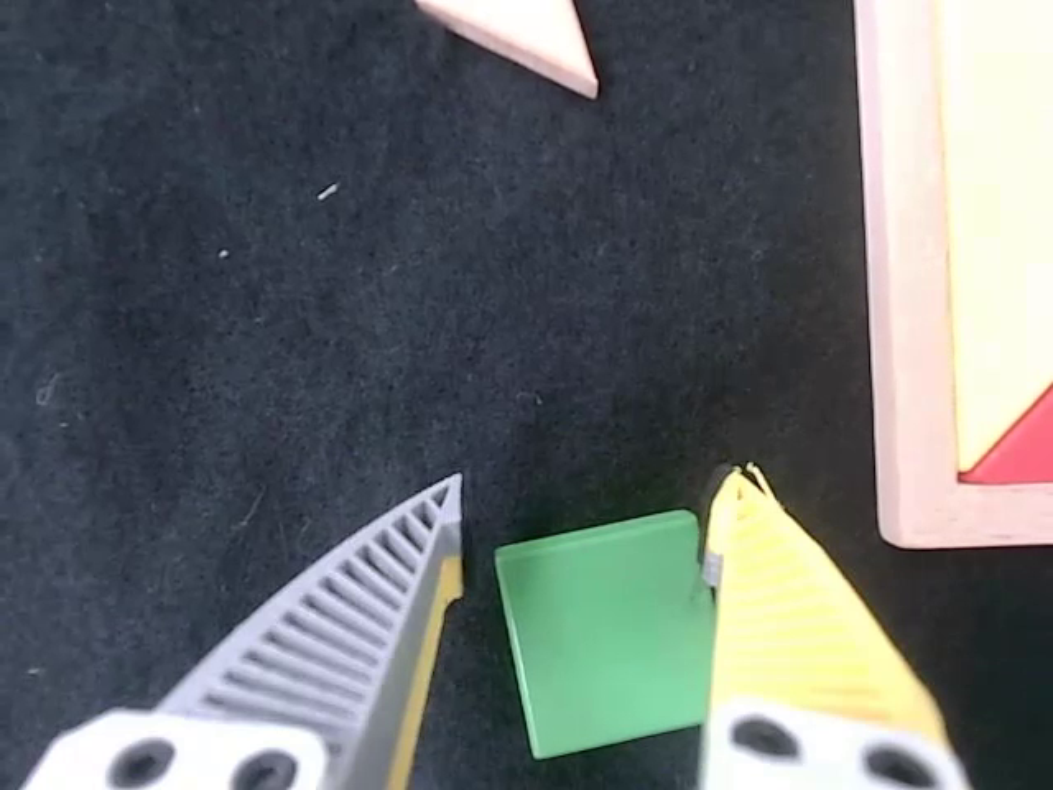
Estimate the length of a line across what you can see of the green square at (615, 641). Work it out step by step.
Real size ≈ 3.5 cm
Edge pixels: (592, 528), (636, 738)
Apparent size = √((636 − 592)² + (738 − 528)²) = 215 px
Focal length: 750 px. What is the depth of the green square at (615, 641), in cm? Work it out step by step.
Depth = focal length × real size / apparent size = 750 × 3.5 / 215 = 12.2 cm
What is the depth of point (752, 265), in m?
0.13
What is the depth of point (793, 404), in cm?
13.1
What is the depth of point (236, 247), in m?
0.14
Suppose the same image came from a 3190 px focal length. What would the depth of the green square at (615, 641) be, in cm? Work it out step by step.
Depth = focal length × real size / apparent size = 3190 × 3.5 / 215 = 51.9 cm
